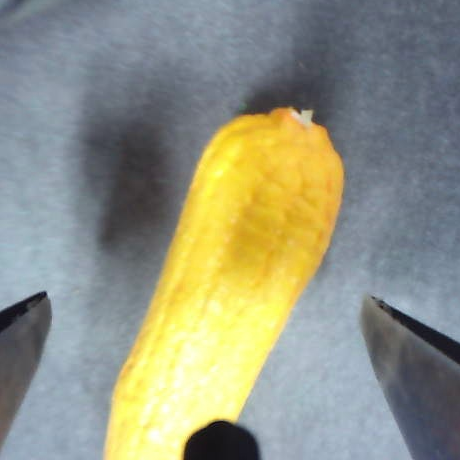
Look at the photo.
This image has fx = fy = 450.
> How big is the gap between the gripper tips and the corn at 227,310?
The gap is 1.1 centimetres.
